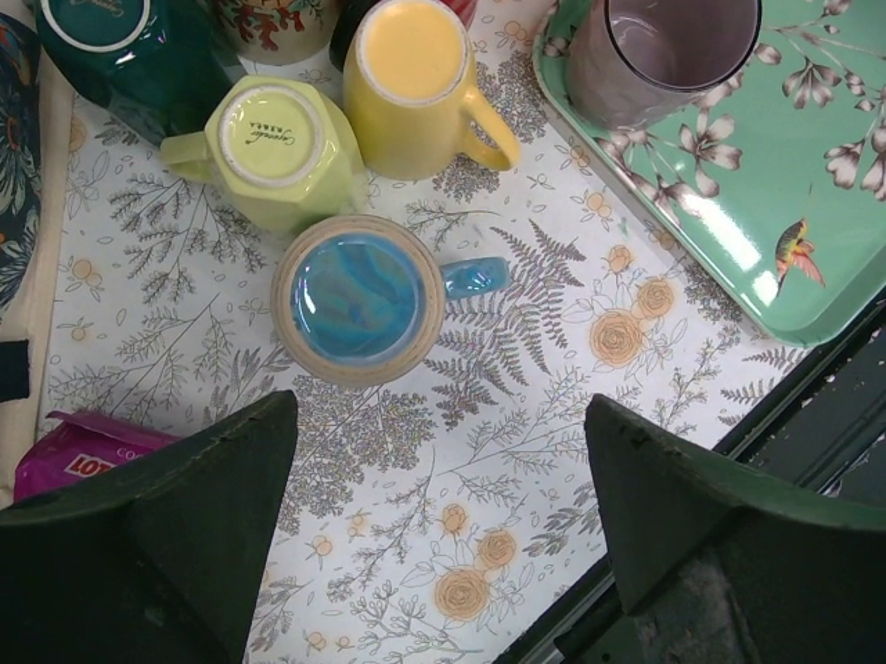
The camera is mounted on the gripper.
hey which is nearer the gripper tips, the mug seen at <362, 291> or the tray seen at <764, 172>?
mug

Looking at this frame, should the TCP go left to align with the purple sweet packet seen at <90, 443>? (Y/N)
Y.

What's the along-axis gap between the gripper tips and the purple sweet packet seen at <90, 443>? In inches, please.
2.7

